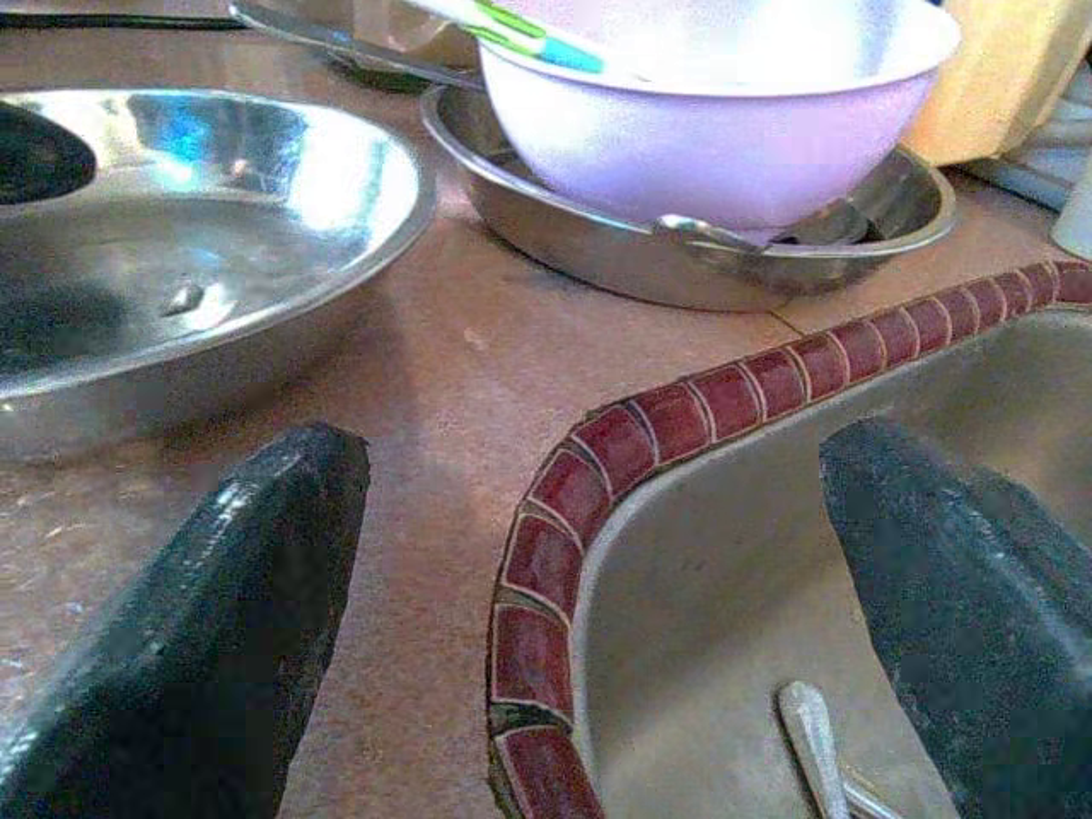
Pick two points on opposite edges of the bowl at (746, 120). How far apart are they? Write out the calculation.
True size ≈ 11.6 cm
Opposite edges: (500, 120), (910, 120)
Size in the image = 910 - 500 = 410 px
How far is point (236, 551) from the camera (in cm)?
6.5
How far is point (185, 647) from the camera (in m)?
0.056
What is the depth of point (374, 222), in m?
0.177
